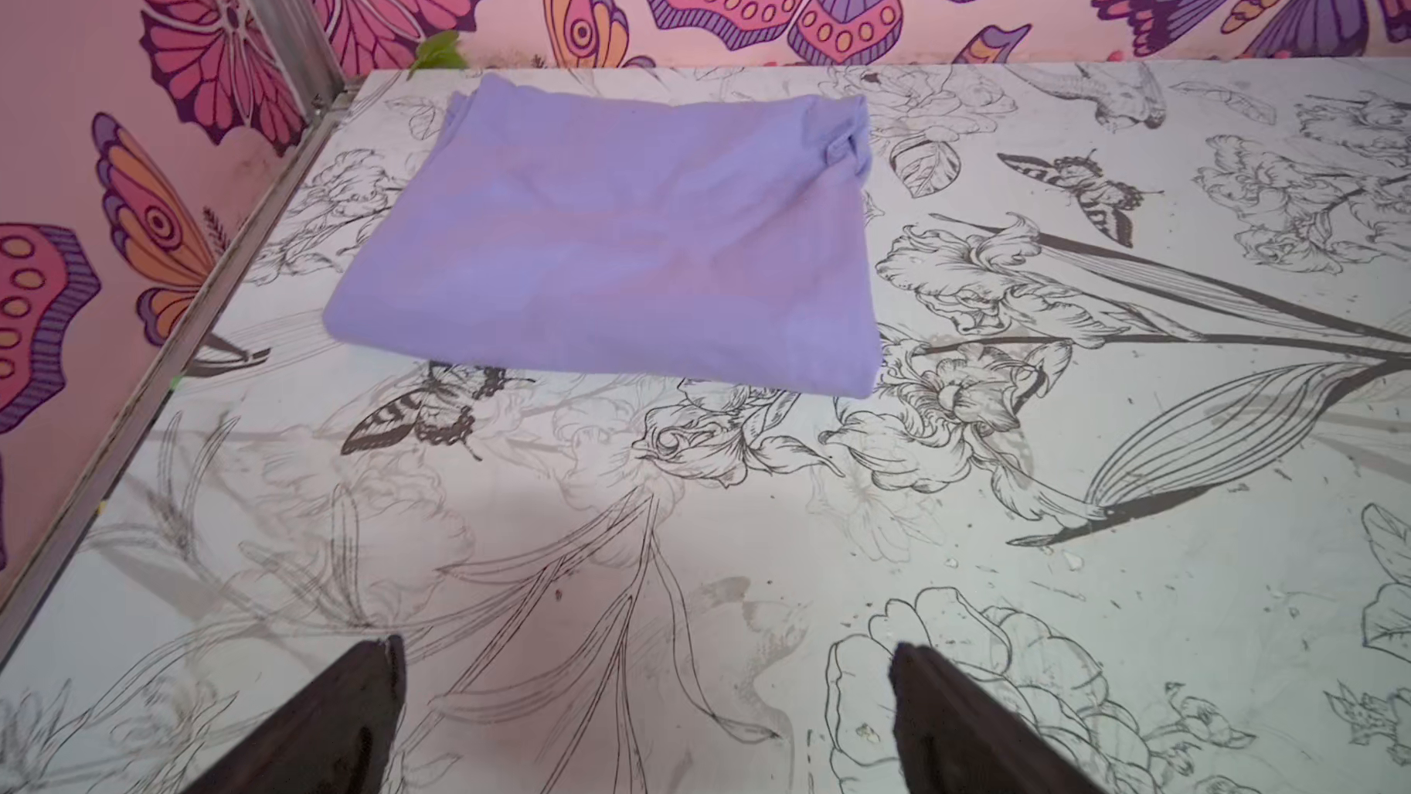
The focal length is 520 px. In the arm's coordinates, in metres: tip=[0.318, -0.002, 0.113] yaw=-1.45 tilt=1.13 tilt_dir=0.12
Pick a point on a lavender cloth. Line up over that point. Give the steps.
Lavender cloth: at (594, 237)
Where the gripper would land: (652, 739)
Gap right in the image ≈ -0.029 m
Gap up in the image ≈ 0.213 m
Image right, in the arm's axes = (cos(yaw), sin(yaw)) = (cos(-1.45), sin(-1.45)) = (0.121, -0.993)
Image up, in the arm's axes = (-sin(yaw), cos(yaw)) = (0.993, 0.121)
Move = gap right × image right + gap up × image up = -0.029 × (0.121, -0.993) + 0.213 × (0.993, 0.121) = (0.208, 0.055) m
Goal = tip + move = (0.318, -0.002) + (0.208, 0.055) = (0.526, 0.053) m
Length of the move = √(0.208² + 0.055²) = 0.215 m
Lined up before the move (within 0.02 m)? 0.215 ≥ 0.02, so no
